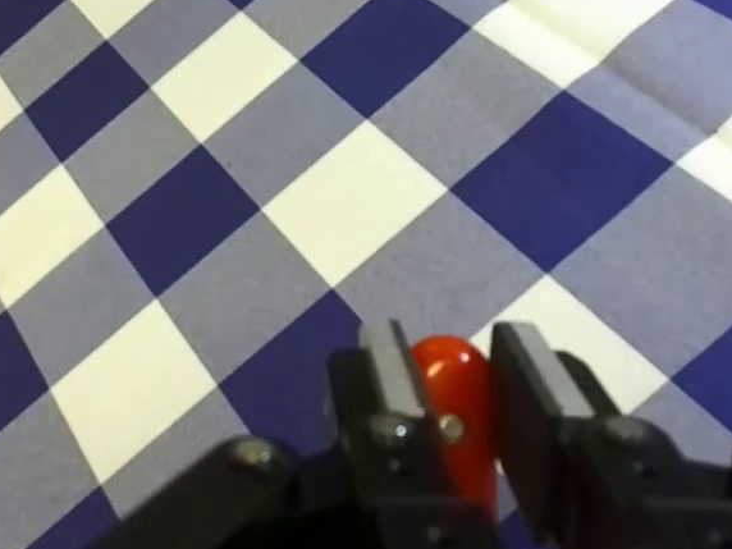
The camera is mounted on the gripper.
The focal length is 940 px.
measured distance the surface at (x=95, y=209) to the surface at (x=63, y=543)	12.0 centimeters
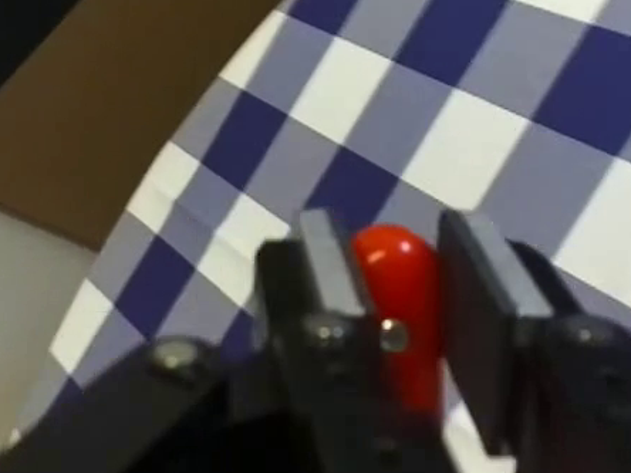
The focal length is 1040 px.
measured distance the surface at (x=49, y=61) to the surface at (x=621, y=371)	105.6 centimeters
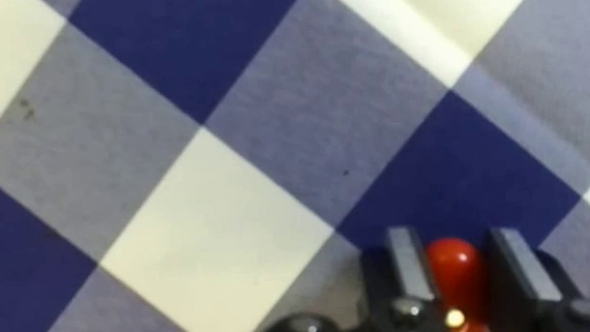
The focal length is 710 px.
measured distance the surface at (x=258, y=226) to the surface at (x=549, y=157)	7.0 centimeters
